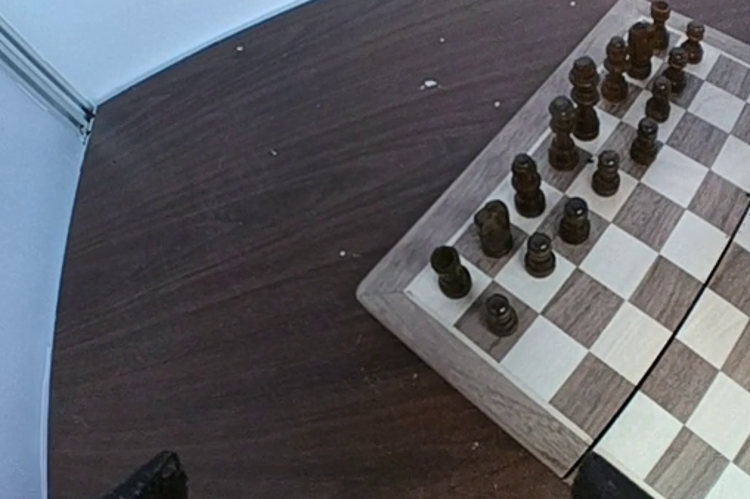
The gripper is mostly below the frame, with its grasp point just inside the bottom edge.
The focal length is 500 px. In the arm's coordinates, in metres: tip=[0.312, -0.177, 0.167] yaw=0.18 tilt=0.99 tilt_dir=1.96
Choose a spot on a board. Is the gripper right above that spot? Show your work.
Board: pixel (600, 319)
Going straight down, the gripper lands at: (472, 491)
Gap right in the picture ≈ 0.068 m
Gap up in the picture ≈ 0.073 m
Picture right, in the arm's axes = (cos(yaw), sin(yaw)) = (cos(0.18), sin(0.18)) = (0.984, 0.179)
Picture up, in the arm's axes = (-sin(yaw), cos(yaw)) = (-0.179, 0.984)
Move = gap right × picture right + gap up × picture up = 0.068 × (0.984, 0.179) + 0.073 × (-0.179, 0.984) = (0.054, 0.084) m
New position = tip + move = (0.312, -0.177) + (0.054, 0.084) = (0.366, -0.093) m
Distance to move = √(0.054² + 0.084²) = 0.100 m
Lined up (within 0.02 m)? 0.100 ≥ 0.02, so no
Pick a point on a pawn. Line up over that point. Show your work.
Pawn: pixel (541, 259)
Going straight down, the gripper lands at: (472, 491)
Gap right in the picture ≈ 0.044 m
Gap up in the picture ≈ 0.100 m
Picture right, in the arm's axes = (cos(yaw), sin(yaw)) = (cos(0.18), sin(0.18)) = (0.984, 0.179)
Picture up, in the arm's axes = (-sin(yaw), cos(yaw)) = (-0.179, 0.984)
Move = gap right × picture right + gap up × picture up = 0.044 × (0.984, 0.179) + 0.100 × (-0.179, 0.984) = (0.025, 0.106) m
New position = tip + move = (0.312, -0.177) + (0.025, 0.106) = (0.337, -0.071) m
Distance to move = √(0.025² + 0.106²) = 0.109 m
Lined up to begin with (within 0.02 m)? 0.109 ≥ 0.02, so no
